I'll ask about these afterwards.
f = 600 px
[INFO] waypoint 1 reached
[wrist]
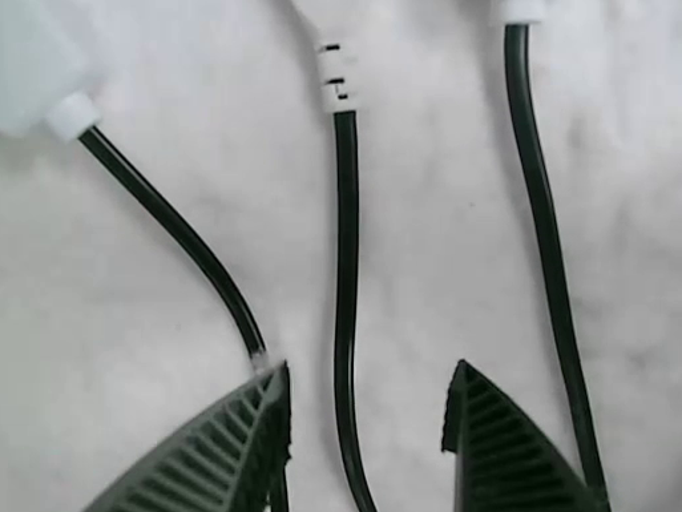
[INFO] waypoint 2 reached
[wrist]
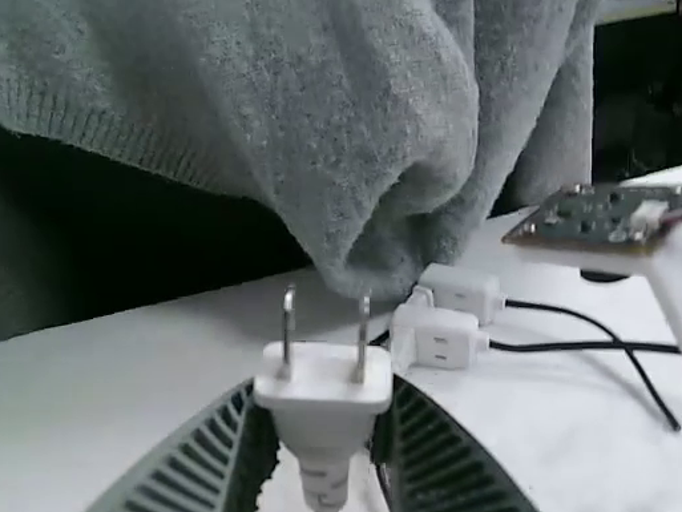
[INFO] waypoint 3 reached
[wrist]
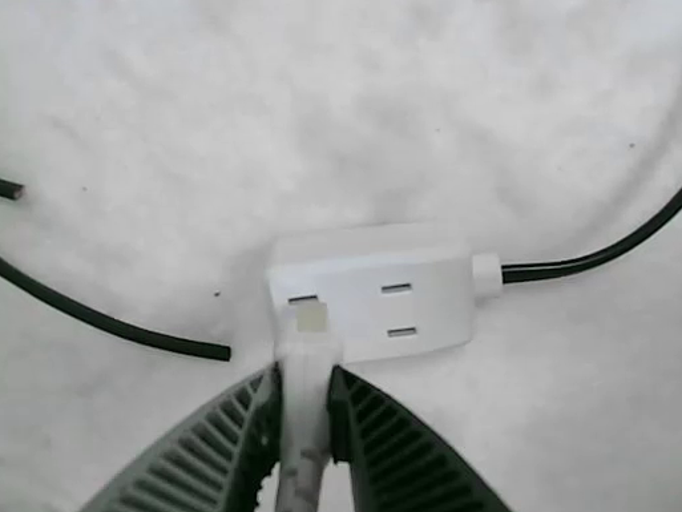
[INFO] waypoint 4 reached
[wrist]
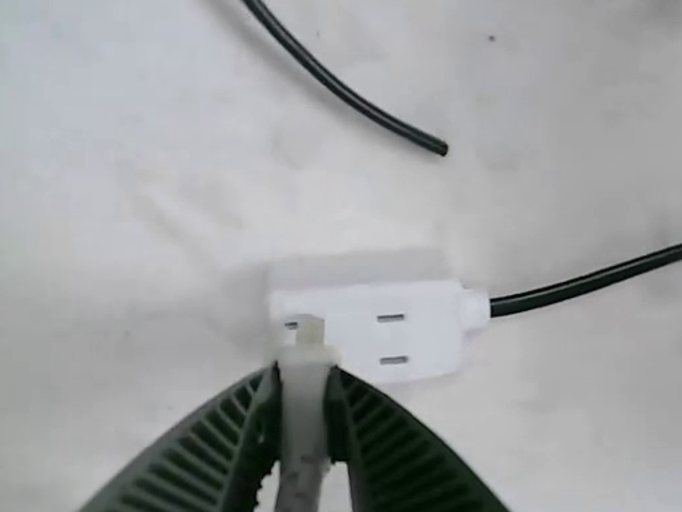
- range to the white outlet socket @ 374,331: 6.2 inches
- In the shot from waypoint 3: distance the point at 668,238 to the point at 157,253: 4.6 inches
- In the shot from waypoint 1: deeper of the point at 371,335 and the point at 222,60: the point at 371,335
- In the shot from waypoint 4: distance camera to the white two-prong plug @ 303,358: 5.1 inches
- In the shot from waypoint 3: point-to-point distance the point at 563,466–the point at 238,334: 4.0 inches
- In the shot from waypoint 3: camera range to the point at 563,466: 6.9 inches
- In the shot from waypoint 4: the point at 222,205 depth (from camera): 5.4 inches
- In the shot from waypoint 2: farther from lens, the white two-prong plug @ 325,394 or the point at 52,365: the point at 52,365
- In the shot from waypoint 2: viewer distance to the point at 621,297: 15.5 inches
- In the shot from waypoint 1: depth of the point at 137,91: 5.2 inches
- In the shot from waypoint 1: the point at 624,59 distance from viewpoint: 5.1 inches
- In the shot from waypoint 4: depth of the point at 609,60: 5.1 inches
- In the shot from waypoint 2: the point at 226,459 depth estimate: 3.9 inches
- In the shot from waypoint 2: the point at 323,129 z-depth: 13.5 inches
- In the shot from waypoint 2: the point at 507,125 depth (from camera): 16.2 inches
